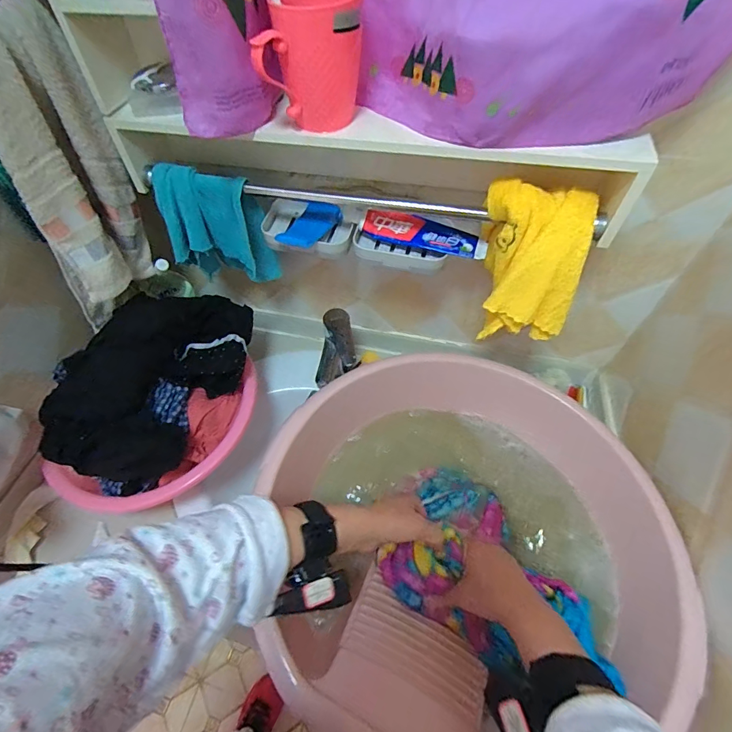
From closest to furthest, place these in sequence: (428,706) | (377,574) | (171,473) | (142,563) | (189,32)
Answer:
(142,563) → (189,32) → (428,706) → (377,574) → (171,473)

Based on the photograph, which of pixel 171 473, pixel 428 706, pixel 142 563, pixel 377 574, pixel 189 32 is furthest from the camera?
pixel 171 473

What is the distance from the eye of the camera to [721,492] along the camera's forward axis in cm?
46.6

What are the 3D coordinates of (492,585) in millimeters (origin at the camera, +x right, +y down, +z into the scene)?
(123, 218, 426)

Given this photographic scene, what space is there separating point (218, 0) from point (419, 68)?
0.636 feet

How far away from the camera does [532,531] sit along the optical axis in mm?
564

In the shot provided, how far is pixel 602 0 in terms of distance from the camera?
32.2cm

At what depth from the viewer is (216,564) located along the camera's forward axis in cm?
31.2

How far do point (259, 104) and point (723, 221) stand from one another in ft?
1.83

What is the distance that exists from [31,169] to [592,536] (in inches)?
30.86

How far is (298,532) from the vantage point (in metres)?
0.37

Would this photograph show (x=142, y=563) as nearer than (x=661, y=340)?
Yes

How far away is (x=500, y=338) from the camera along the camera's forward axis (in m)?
0.78

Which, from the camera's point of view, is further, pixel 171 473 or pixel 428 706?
pixel 171 473

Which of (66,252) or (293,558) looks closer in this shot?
(293,558)

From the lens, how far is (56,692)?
0.20m

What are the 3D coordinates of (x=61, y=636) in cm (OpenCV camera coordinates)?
(-16.7, 14.8, 21.5)

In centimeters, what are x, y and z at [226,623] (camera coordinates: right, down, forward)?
(-11.5, 20.8, 32.9)

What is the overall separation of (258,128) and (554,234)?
13.37 inches

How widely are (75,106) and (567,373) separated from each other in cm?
83.9

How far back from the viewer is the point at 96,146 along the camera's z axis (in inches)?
18.91

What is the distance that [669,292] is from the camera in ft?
2.00

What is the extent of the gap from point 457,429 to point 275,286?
1.383 feet
